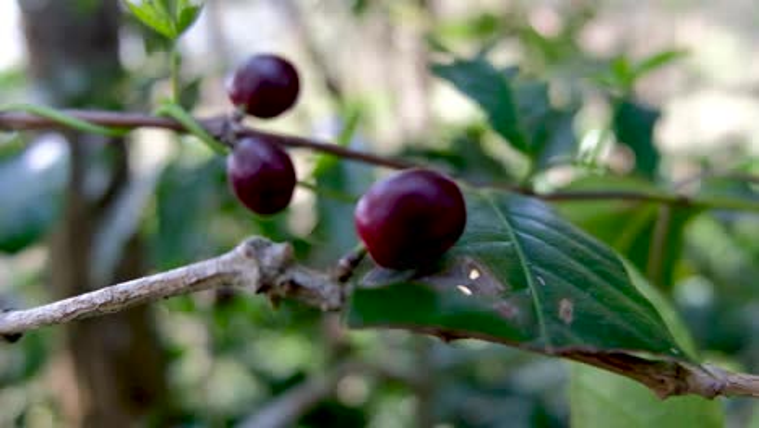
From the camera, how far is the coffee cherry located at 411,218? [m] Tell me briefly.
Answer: In this image, the depth of the coffee cherry located at 411,218 is roughly 0.178 m.
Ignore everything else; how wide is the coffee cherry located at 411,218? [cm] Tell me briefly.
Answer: The estimated width of the coffee cherry located at 411,218 is 1.3 cm.
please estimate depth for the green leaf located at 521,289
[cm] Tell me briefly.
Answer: The camera is separated from the green leaf located at 521,289 by 18.0 cm.
